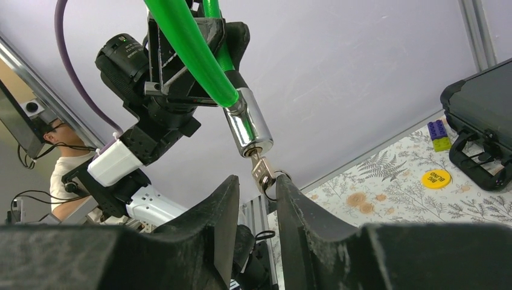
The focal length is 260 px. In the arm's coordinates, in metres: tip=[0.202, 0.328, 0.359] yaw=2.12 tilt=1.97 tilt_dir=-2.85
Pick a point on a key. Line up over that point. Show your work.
Key: at (261, 170)
Where the gripper would land: (257, 180)
Gap right in the picture ≈ 0.005 m
Gap up in the picture ≈ 0.000 m
Picture right, in the arm's axes = (cos(yaw), sin(yaw)) = (cos(2.12), sin(2.12)) = (-0.522, 0.853)
Picture up, in the arm's axes = (-sin(yaw), cos(yaw)) = (-0.853, -0.522)
Move = gap right · picture right + gap up · picture up = 0.005 · (-0.522, 0.853) + 0.000 · (-0.853, -0.522) = (-0.003, 0.004) m
Target = tip + move = (0.202, 0.328) + (-0.003, 0.004) = (0.199, 0.332) m
Distance to move = √((-0.003)² + 0.004²) = 0.005 m
Lined up to begin with (within 0.02 m)? 0.005 < 0.02, so yes
